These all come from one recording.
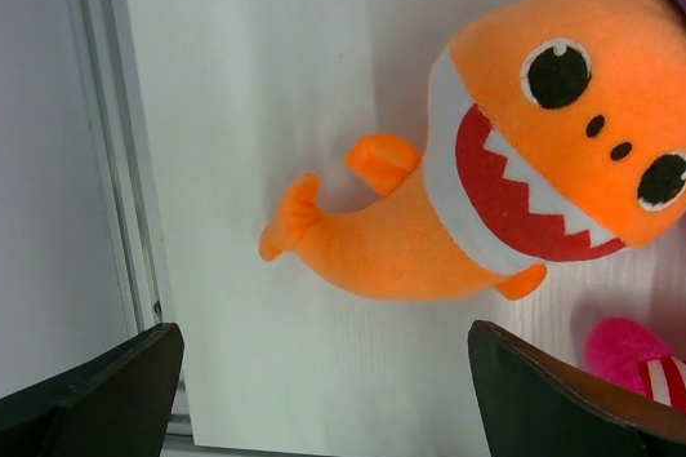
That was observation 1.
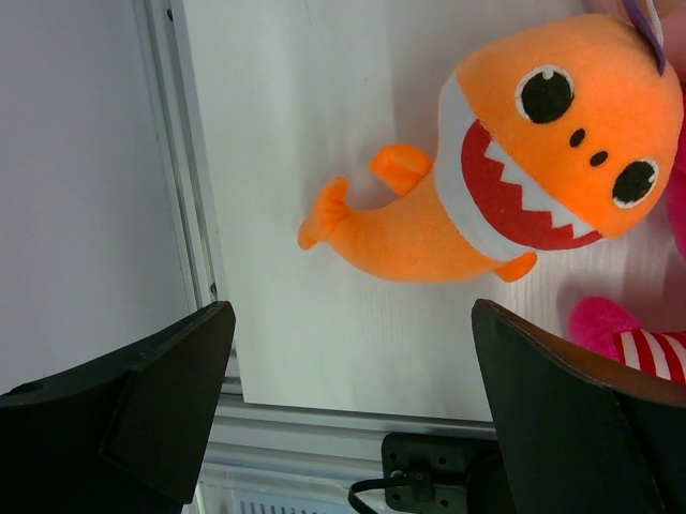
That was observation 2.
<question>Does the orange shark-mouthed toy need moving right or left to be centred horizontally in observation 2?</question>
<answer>Left.</answer>
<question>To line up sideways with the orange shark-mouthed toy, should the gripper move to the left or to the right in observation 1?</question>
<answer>Right.</answer>
